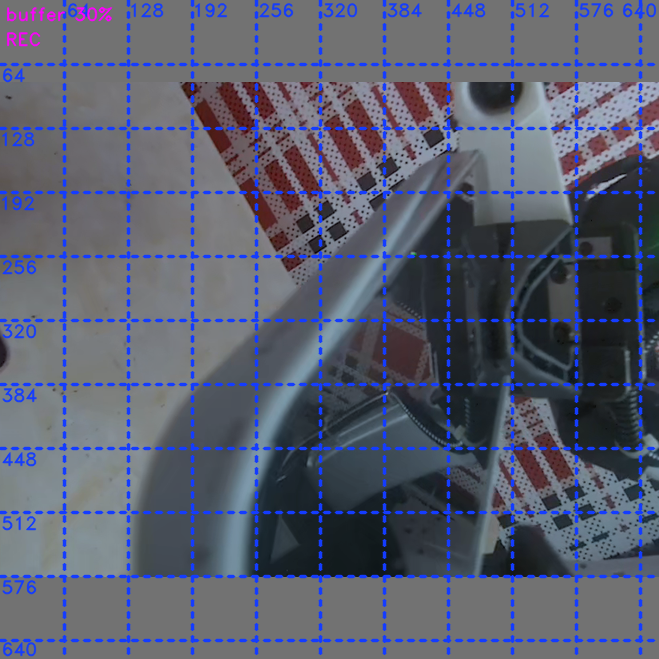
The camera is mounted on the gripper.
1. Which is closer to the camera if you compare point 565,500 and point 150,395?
point 150,395
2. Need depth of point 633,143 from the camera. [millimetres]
573 mm
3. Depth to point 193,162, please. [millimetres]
590 mm
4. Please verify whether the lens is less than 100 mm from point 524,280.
no
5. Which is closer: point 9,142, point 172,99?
point 9,142
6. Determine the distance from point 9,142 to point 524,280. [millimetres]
381 mm
